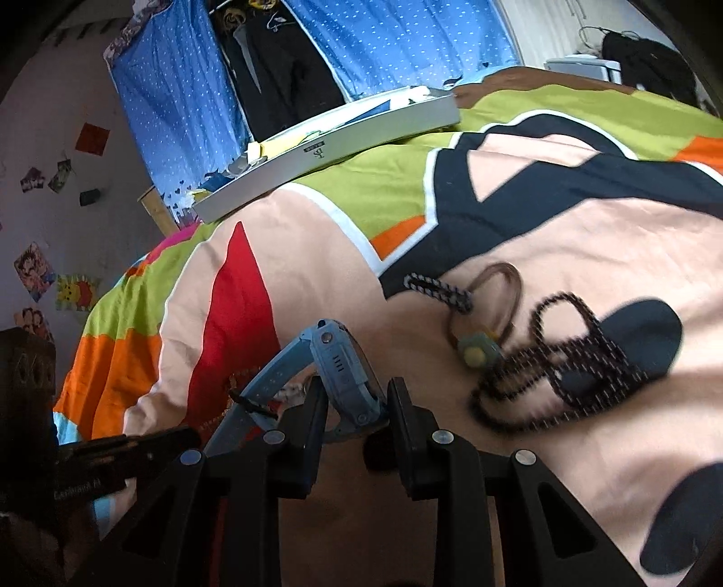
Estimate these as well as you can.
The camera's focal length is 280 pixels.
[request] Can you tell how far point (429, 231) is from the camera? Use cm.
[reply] 20.4 cm
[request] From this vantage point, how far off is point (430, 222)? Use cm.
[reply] 20.5 cm
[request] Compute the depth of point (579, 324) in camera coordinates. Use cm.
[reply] 13.2 cm
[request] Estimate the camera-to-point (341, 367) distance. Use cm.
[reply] 11.0 cm
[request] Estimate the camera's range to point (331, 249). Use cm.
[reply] 24.5 cm
